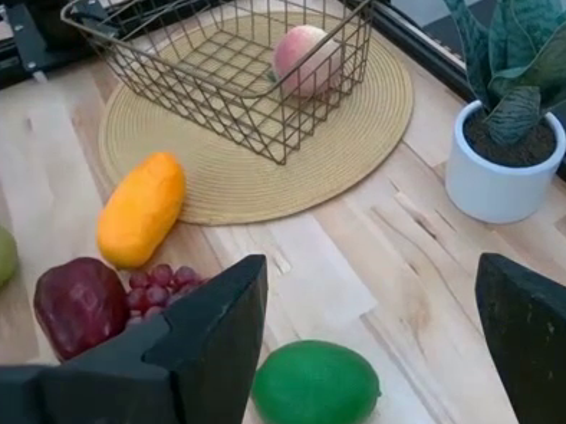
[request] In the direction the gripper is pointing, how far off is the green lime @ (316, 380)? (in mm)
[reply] 145 millimetres
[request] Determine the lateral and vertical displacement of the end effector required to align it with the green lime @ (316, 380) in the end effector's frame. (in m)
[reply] left 0.018 metres and down 0.162 metres
